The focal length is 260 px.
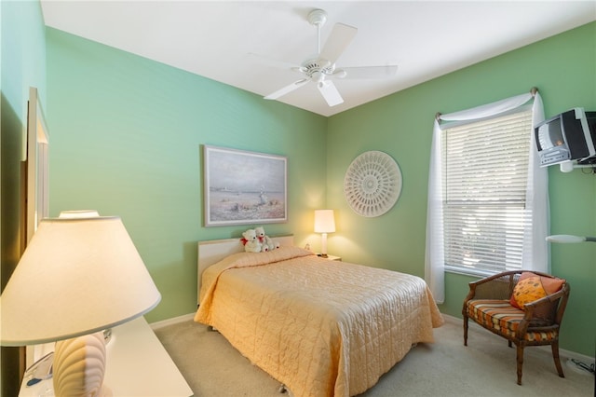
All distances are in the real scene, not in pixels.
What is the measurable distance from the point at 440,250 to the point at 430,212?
44cm

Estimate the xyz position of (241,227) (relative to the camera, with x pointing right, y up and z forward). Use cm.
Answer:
(-73, -38, 340)

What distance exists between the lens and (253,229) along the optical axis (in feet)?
11.1

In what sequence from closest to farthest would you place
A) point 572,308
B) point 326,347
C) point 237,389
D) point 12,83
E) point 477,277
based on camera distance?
point 12,83 < point 326,347 < point 237,389 < point 572,308 < point 477,277

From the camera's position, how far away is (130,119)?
262cm

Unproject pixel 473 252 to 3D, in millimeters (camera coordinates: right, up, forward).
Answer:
(1898, -579, 2824)

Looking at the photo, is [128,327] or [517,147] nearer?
[128,327]

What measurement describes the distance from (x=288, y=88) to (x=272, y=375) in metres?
2.26

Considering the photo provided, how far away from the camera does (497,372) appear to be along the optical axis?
2043mm

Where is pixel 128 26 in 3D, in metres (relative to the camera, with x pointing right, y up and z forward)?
(-1.46, 1.48, 2.25)

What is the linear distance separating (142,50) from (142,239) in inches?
74.0

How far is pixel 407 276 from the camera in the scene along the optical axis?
246 centimetres

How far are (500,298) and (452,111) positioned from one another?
78.9 inches

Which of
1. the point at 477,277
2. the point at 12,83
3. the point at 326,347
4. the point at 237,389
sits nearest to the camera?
the point at 12,83

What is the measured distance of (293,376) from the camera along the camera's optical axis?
168 centimetres

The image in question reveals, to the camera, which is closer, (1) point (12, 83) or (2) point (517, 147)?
(1) point (12, 83)

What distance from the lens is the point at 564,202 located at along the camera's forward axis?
227cm

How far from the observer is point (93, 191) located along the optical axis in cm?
243

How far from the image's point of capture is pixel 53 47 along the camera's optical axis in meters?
2.27

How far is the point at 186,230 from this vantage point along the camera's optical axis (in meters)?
2.96

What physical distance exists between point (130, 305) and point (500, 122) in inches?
132

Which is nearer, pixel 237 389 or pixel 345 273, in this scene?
pixel 237 389

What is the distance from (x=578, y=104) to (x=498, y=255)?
1480 millimetres
